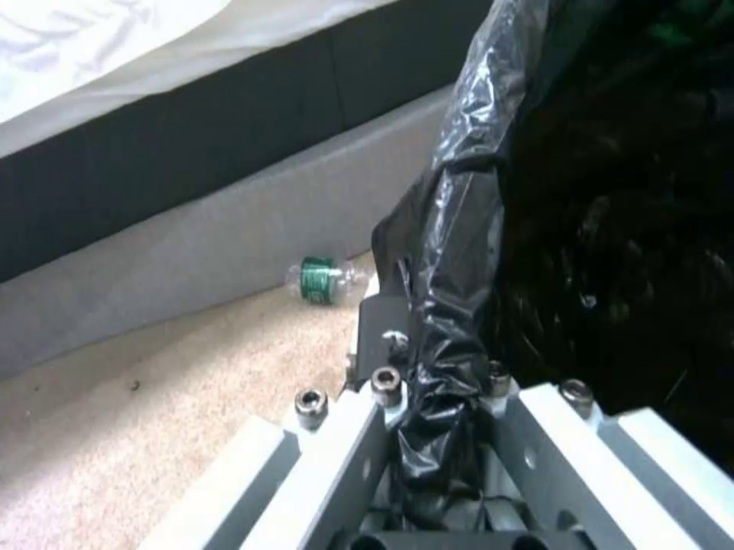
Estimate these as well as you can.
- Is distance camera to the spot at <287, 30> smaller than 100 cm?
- yes
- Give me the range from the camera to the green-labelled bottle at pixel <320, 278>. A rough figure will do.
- 62 cm
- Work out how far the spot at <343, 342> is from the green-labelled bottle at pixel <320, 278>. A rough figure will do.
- 9 cm
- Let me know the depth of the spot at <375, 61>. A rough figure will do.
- 59 cm
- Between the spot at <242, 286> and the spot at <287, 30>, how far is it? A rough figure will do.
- 34 cm
